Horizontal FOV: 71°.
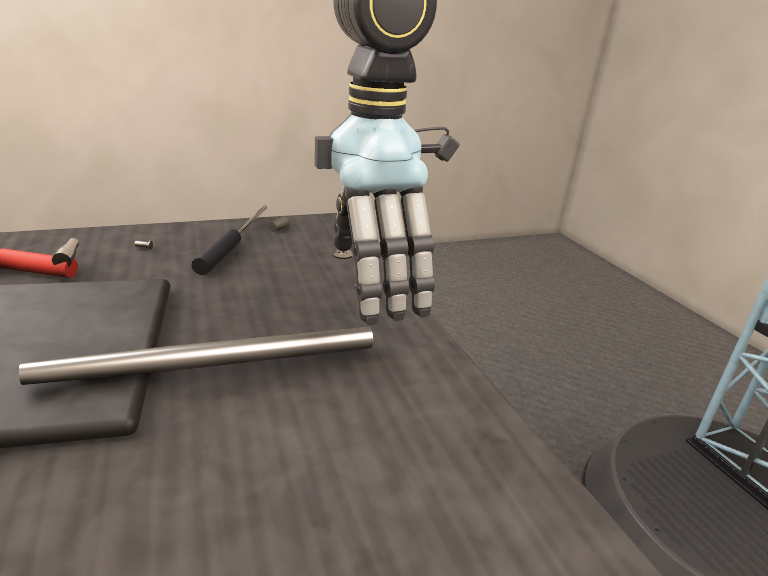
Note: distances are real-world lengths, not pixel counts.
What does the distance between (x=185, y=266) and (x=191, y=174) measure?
1676 millimetres

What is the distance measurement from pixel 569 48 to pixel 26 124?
8.335 feet

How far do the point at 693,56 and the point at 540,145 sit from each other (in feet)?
2.711

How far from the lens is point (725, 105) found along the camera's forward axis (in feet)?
7.534

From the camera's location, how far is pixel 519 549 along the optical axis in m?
0.455

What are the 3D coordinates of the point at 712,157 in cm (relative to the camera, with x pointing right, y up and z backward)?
(145.6, 57.8, -237.6)

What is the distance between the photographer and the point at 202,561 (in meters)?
0.424

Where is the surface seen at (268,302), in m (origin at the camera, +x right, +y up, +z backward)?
(-0.171, -0.021, -0.793)

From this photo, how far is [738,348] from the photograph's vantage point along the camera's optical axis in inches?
44.94

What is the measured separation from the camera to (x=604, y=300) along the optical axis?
257.3 centimetres

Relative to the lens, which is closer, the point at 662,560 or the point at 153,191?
the point at 662,560

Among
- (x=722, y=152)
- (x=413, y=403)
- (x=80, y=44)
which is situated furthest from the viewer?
(x=722, y=152)

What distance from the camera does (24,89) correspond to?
203.0 cm

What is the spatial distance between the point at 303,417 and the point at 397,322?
0.777ft

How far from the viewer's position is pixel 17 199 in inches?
86.15

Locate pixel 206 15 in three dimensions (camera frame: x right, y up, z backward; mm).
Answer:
(-708, 1087, -2137)

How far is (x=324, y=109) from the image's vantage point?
8.130 ft

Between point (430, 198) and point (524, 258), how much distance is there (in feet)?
2.019

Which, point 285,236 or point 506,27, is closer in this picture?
point 285,236

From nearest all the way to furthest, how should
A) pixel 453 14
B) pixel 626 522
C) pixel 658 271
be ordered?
1. pixel 626 522
2. pixel 453 14
3. pixel 658 271

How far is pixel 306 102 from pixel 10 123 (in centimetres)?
116.6

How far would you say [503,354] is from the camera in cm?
209.2
